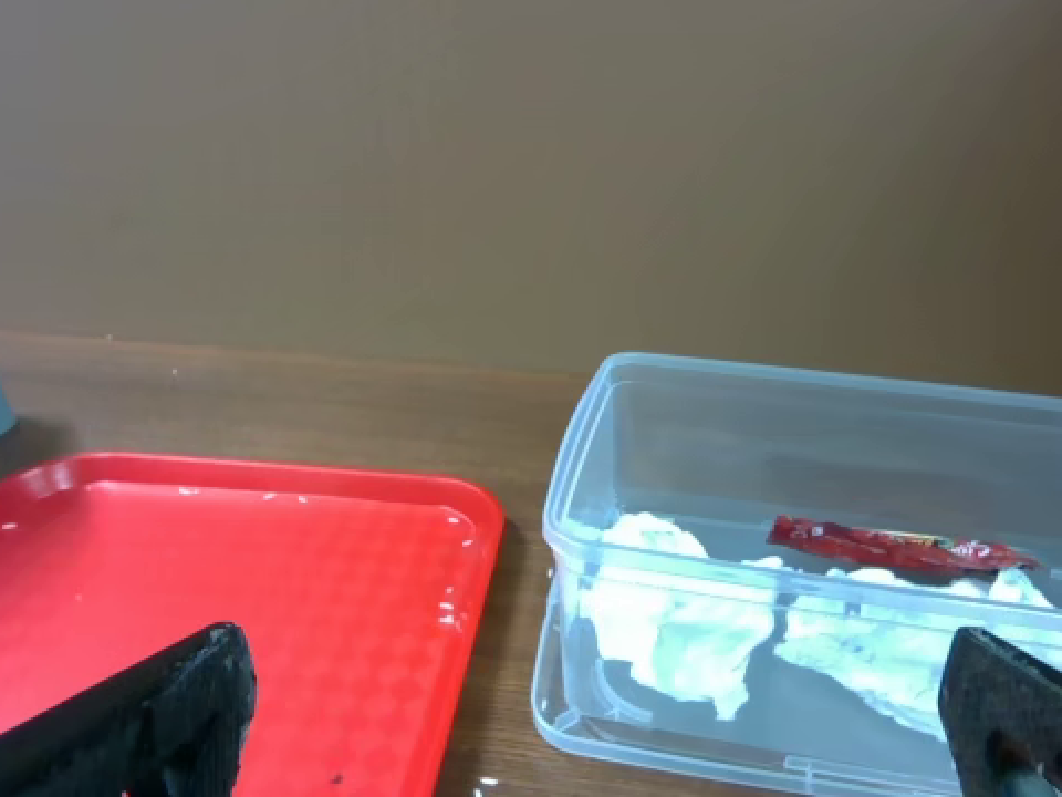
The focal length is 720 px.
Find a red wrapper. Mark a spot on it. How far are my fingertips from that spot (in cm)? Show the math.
Where the fingertips would meet: pixel (596, 659), depth: about 9.5 cm
Red wrapper: pixel (886, 550), depth: about 38.4 cm
Forward = object depth - fingertip depth = 38.4 - 9.5 = 28.9 cm
Right of the fingertips: about 15.5 cm
Down from the fingertips: about 4.8 cm
Distance = sqrt(forward^2 + right^2 + down^2) = sqrt(28.9^2 + 15.5^2 + 4.8^2) = 33.1 cm
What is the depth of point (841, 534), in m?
0.390
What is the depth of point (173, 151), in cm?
58.2
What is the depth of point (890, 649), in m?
0.330
